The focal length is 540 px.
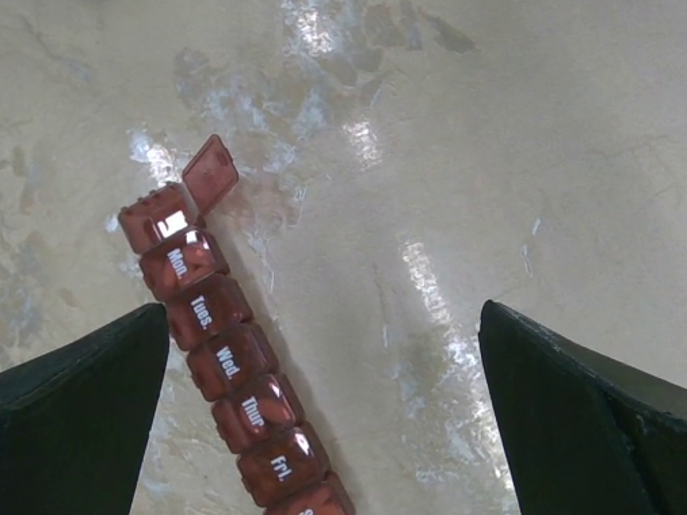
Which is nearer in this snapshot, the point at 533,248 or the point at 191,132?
the point at 533,248

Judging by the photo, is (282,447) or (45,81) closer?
(282,447)

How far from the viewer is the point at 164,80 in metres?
0.311

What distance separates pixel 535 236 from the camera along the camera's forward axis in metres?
0.286

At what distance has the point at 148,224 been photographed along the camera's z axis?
279 millimetres

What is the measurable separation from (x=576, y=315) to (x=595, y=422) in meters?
0.208

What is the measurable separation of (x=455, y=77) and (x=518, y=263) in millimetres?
109

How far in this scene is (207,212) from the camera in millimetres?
275

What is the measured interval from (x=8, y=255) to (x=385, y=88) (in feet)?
0.787

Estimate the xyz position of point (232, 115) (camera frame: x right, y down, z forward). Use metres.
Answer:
(-0.064, -0.082, 0.305)

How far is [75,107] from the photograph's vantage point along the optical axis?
1.026 ft

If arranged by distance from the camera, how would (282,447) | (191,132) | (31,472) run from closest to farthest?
1. (31,472)
2. (282,447)
3. (191,132)

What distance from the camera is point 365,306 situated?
0.288 meters

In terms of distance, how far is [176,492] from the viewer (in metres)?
0.284

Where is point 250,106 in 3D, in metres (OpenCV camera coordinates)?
(-0.054, -0.087, 0.305)

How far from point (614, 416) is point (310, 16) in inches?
11.28

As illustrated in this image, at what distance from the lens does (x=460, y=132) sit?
295 mm

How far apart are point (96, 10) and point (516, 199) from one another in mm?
275

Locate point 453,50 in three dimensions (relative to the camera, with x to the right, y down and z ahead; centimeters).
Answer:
(6.2, -11.7, 30.0)

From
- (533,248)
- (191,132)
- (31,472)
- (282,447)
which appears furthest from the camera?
(191,132)

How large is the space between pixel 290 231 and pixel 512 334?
186mm

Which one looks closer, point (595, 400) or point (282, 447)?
point (595, 400)

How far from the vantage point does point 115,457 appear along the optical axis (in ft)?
0.364
